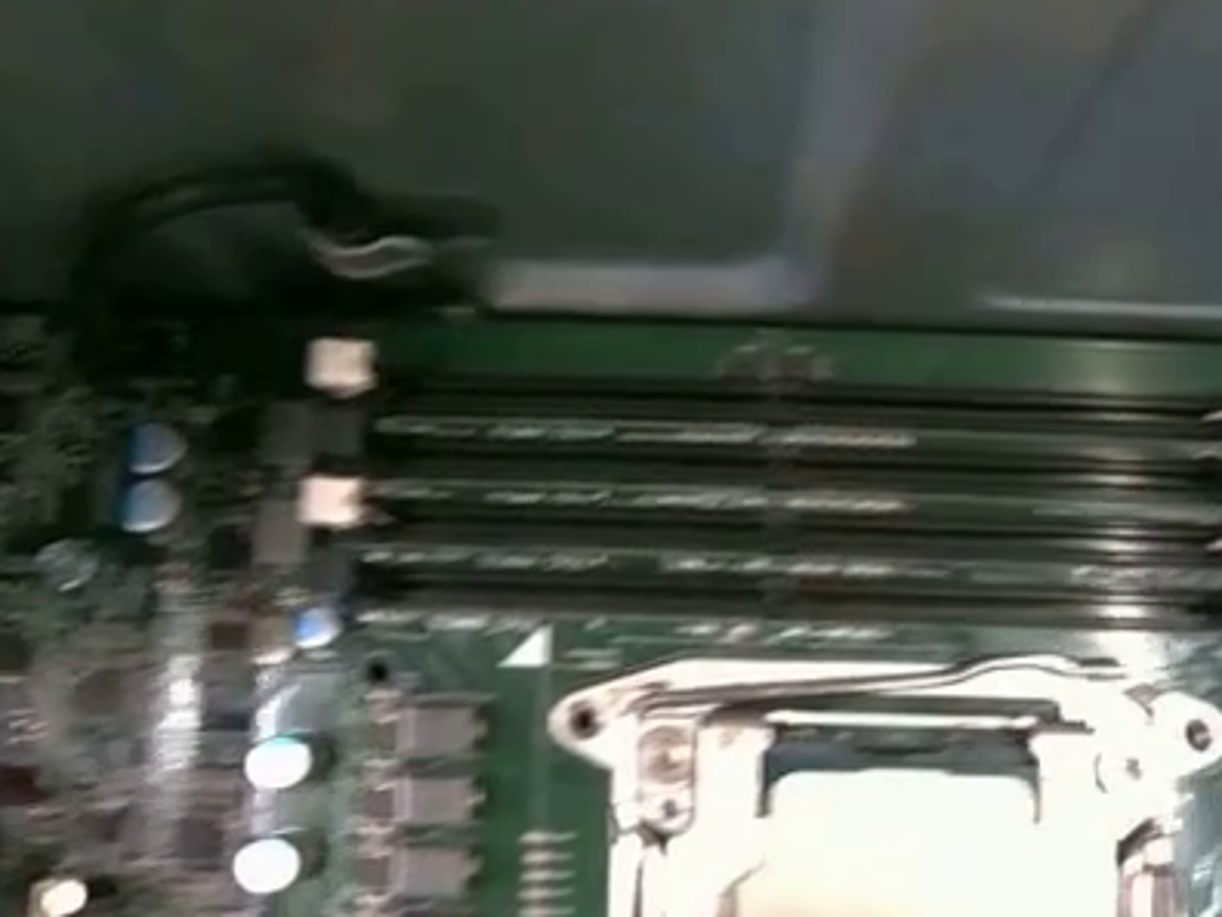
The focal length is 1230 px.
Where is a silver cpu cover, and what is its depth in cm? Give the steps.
Pixel: (927, 853)
Opposite edges: (609, 907), (1177, 907)
Size in the image = 1177 − 609 = 568 px
True size ≈ 8.4 cm
Depth = focal length × true size / size in the image = 1230 × 8.4 / 568 = 18.2 cm
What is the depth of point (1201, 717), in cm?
18.8
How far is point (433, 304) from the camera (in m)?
0.195
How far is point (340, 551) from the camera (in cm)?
17.6
